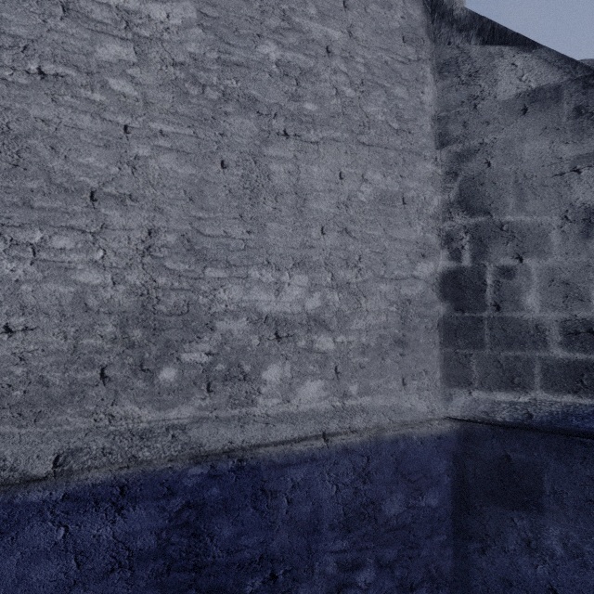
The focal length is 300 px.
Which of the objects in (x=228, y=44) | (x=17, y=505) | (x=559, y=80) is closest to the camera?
(x=17, y=505)

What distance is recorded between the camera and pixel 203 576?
181cm

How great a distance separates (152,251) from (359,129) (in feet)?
6.66

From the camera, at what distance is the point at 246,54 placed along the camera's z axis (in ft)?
7.70

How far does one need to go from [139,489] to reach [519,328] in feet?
9.94

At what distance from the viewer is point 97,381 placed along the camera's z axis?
1851 millimetres

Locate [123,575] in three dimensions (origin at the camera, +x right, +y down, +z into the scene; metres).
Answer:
(-0.98, 1.58, 1.68)

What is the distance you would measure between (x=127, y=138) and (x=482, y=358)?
10.7ft

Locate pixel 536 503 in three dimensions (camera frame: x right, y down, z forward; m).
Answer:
(1.84, 1.59, 2.28)

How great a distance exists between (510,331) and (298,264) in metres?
1.91

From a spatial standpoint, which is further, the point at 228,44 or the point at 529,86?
the point at 529,86

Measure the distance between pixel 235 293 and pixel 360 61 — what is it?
7.91ft

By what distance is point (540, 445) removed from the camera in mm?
2301

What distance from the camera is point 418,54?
2.93m

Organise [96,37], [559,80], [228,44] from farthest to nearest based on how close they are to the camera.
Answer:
[559,80] > [228,44] > [96,37]

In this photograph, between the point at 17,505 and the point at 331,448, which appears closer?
the point at 17,505

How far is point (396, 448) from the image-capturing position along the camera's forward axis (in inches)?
90.7

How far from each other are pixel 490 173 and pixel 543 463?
2.46 meters

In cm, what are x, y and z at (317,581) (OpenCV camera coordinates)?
(15, 198, 207)

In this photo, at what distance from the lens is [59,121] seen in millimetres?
1896

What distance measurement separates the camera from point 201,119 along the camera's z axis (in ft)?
7.18

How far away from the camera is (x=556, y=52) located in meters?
2.53

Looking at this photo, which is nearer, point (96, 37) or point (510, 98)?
point (96, 37)
